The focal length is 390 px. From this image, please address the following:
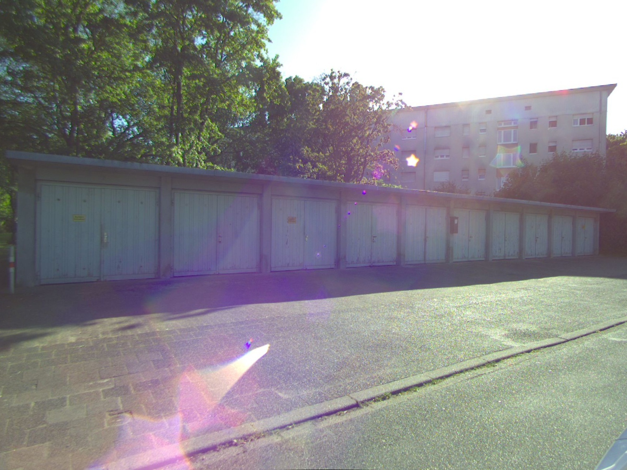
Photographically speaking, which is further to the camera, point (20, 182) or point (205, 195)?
point (205, 195)

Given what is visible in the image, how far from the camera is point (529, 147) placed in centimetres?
4261

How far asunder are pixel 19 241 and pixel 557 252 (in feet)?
76.9

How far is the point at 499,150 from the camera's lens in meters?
44.2

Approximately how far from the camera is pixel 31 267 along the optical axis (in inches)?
345

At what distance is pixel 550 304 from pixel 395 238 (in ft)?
23.1

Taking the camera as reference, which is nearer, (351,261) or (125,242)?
(125,242)

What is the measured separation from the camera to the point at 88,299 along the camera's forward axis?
735cm

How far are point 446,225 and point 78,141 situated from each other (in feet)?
58.3

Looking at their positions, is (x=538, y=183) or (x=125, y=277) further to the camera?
(x=538, y=183)

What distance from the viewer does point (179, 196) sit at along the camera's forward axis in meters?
10.5

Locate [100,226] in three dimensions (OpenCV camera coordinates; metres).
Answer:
(-5.12, -0.19, 9.63)

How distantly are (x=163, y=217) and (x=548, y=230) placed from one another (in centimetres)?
1953

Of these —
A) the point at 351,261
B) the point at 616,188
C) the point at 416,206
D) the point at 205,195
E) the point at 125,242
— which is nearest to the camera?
the point at 125,242

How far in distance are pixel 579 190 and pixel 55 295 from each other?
27527 millimetres

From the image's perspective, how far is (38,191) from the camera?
895 centimetres

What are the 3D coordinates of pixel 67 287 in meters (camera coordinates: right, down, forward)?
(-5.25, 1.08, 8.58)

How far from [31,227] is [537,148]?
2002 inches

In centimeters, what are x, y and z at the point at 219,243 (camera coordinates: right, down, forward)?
(-265, 24, 1117)

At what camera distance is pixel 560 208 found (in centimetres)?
2097

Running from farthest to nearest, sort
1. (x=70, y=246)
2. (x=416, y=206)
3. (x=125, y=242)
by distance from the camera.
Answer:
(x=416, y=206) > (x=125, y=242) > (x=70, y=246)

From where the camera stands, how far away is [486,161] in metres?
44.6

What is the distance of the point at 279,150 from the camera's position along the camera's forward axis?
3111 centimetres
